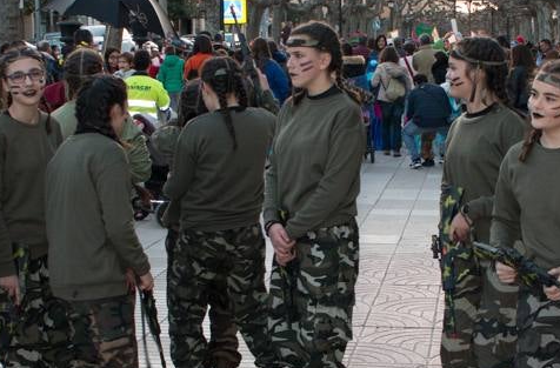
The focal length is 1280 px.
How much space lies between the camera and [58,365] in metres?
5.61

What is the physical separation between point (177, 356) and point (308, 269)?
51.2 inches

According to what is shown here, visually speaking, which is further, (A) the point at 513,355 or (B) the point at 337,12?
(B) the point at 337,12

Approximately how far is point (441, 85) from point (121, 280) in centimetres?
1363

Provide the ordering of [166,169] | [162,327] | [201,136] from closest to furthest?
[201,136]
[162,327]
[166,169]

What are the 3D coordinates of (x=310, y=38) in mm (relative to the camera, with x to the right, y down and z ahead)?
(124, -602, 5324)

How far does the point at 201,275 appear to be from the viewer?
6.27 meters

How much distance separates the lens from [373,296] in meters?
9.05

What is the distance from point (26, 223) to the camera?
5.44m

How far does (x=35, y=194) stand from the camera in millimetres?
5454

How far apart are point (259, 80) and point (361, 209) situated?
6.06ft

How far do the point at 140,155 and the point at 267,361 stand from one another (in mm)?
1378

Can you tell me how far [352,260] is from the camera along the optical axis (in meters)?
5.33

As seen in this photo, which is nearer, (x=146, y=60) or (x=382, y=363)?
(x=382, y=363)

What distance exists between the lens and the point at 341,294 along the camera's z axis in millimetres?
5288

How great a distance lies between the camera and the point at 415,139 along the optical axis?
57.8ft

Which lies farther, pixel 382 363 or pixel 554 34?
pixel 554 34

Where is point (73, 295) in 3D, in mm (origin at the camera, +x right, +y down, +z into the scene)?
(-834, 451, 5150)

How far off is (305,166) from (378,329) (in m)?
3.00

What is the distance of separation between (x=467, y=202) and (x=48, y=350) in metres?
1.92

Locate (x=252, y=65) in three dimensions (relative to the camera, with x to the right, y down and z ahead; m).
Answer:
(-0.28, -1.20, 13.02)

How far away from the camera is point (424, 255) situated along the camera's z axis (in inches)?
419

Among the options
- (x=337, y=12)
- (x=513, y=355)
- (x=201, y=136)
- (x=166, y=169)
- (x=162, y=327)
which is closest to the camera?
(x=513, y=355)
